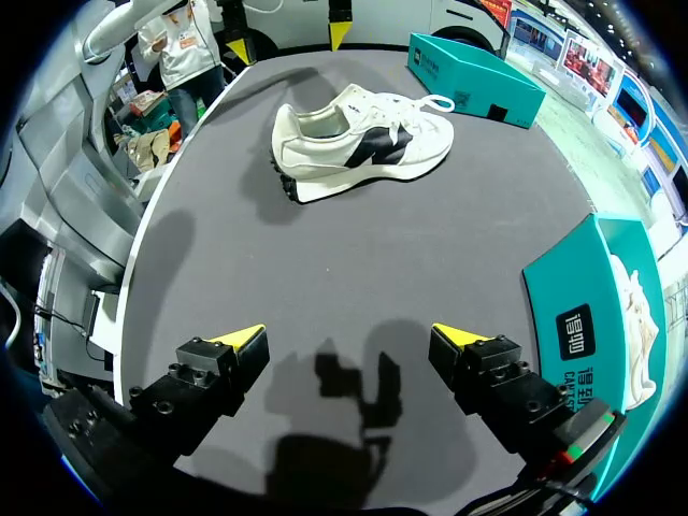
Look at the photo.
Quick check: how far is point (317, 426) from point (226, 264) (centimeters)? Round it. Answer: Close to 22 centimeters.
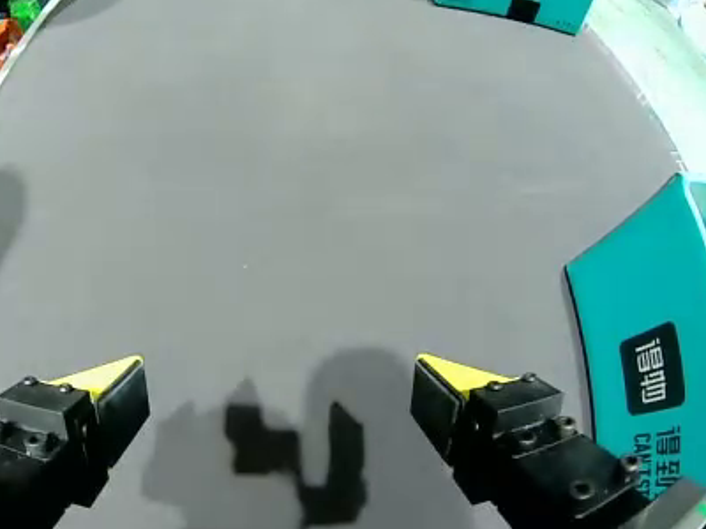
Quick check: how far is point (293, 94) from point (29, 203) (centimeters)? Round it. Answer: Close to 27 centimeters.
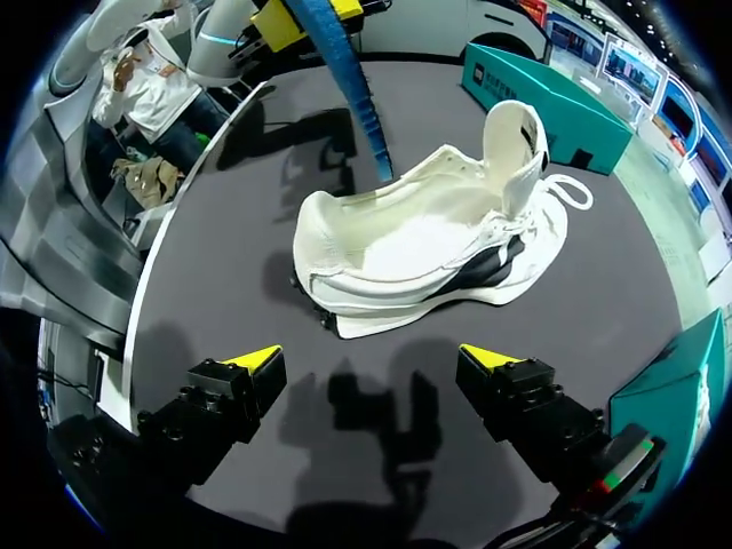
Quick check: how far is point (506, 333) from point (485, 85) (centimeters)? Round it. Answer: Close to 52 centimeters.
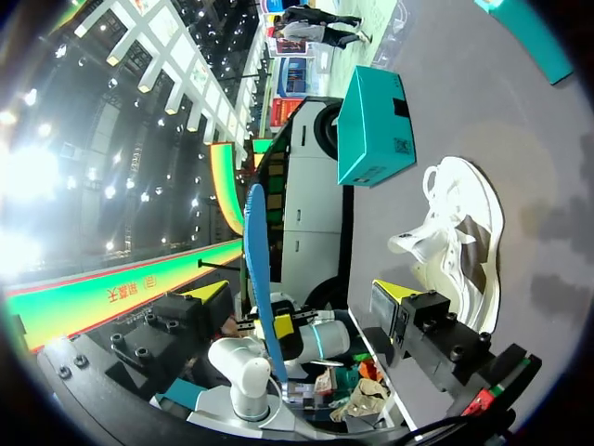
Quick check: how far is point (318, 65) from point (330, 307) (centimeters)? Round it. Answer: Close to 638 centimeters.
